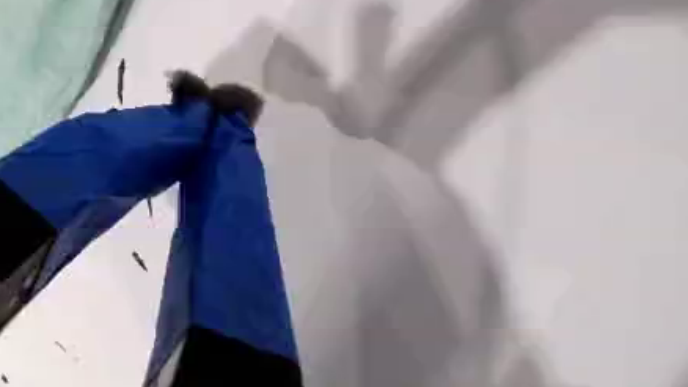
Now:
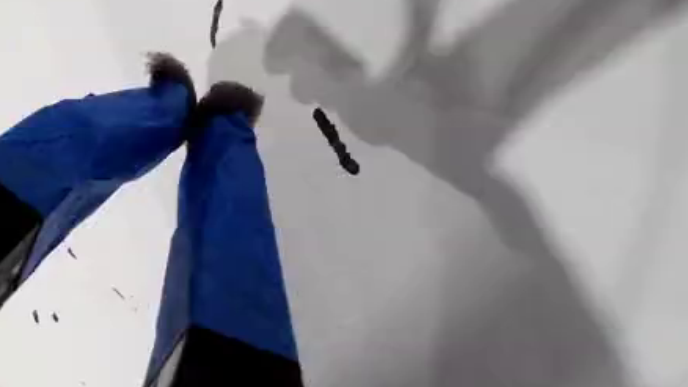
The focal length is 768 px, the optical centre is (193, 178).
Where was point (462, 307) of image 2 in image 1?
[357, 301]
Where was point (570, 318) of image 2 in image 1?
[444, 296]
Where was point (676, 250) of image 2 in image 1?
[516, 223]
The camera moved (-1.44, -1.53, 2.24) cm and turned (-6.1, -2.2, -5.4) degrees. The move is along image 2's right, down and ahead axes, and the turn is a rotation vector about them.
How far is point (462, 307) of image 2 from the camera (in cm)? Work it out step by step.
In image 1: (357, 301)
Lens distortion: small
Without the rotation = (357, 301) rotated by (6.1, 2.2, 5.4) degrees = (377, 235)
Shift in x = 377 - 462 = -85 px
Pixels from centre = 377 - 193 = 184 px
Depth = (focal length * move right - pixels from centre * move ahead) / shift = (768 * (-1.44) - 184 * 2.24) / (-85) = (-1105.92 - 412.16) / (-85) = -1518.08 / (-85) = 17.9 cm
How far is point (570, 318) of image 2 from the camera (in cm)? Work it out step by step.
In image 1: (444, 296)
Lens distortion: small
Without the rotation = (444, 296) rotated by (6.1, 2.2, 5.4) degrees = (465, 239)
Shift in x = 465 - 570 = -105 px
Pixels from centre = 465 - 193 = 272 px
Depth = (focal length * move right - pixels from centre * move ahead) / shift = (768 * (-1.44) - 272 * 2.24) / (-105) = (-1105.92 - 609.28) / (-105) = -1715.2 / (-105) = 16.3 cm
